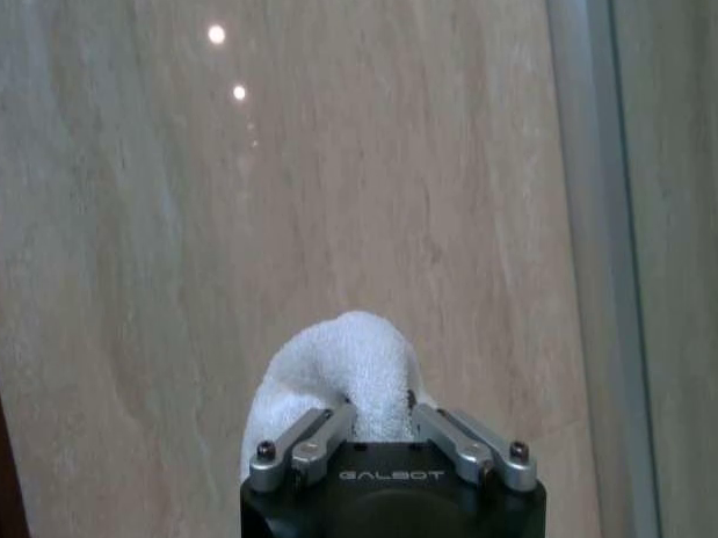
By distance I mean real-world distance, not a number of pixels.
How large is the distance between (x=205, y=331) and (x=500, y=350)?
9.98 inches

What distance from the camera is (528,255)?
0.339 metres

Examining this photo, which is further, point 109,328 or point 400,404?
point 109,328

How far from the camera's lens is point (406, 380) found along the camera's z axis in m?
0.191

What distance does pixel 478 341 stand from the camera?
336 millimetres

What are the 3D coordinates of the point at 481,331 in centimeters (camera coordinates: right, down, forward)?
(11.0, 4.1, 33.6)

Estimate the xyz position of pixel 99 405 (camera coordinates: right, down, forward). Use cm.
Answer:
(-20.0, 7.9, 28.9)

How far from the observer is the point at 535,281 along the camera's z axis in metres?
0.341

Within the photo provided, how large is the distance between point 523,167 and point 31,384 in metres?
0.416

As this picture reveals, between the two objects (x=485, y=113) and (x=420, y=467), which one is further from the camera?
(x=485, y=113)

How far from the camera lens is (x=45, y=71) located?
0.275 metres

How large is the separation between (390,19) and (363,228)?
5.19 inches

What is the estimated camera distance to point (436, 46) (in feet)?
1.052

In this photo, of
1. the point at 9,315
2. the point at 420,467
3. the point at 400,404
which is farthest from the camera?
the point at 9,315

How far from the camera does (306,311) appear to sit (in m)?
0.311

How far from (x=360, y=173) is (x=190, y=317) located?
16.1 cm

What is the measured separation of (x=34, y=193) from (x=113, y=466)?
16.5 cm

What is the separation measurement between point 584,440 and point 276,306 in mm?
297

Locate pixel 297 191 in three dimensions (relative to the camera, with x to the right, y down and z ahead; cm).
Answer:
(-5.0, -4.7, 30.6)

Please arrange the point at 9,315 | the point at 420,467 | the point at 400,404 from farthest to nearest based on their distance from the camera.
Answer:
the point at 9,315
the point at 400,404
the point at 420,467

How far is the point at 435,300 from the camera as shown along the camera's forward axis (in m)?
0.329

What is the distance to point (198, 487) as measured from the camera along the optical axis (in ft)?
0.994
